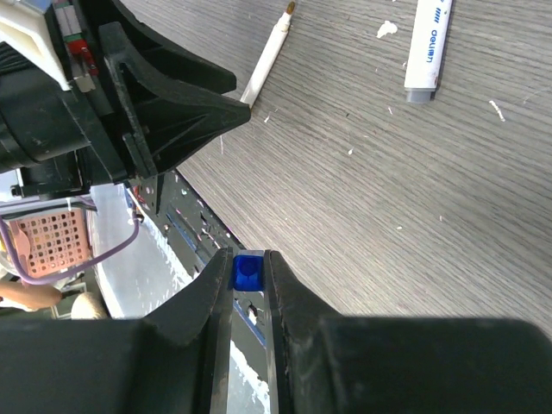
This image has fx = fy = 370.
What's the distance to the surface at <355, 304> from the camera position? -> 22.9 centimetres
When you look at this picture and think about how far things are from the camera, which would you say is nearer, the surface at <350, 266> or the surface at <430, 112>? -> the surface at <430, 112>
Give me the range from the camera to the surface at <39, 34>. -> 14.8 centimetres
